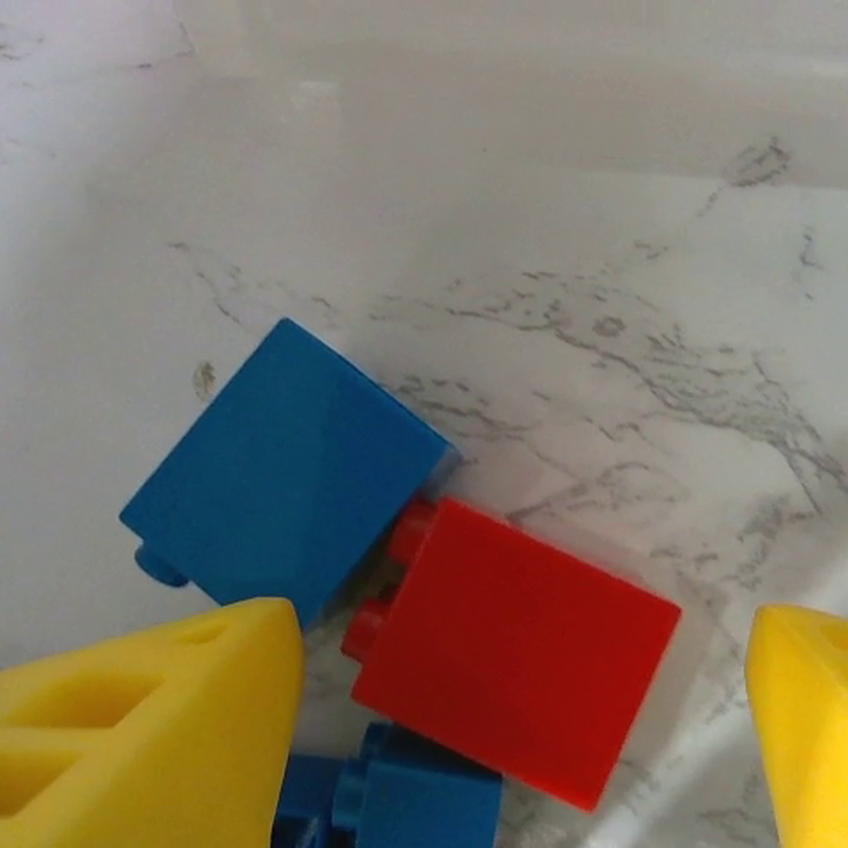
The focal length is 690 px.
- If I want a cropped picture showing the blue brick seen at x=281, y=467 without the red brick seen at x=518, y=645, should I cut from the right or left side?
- right
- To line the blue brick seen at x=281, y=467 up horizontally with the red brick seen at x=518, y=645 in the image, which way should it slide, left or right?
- right
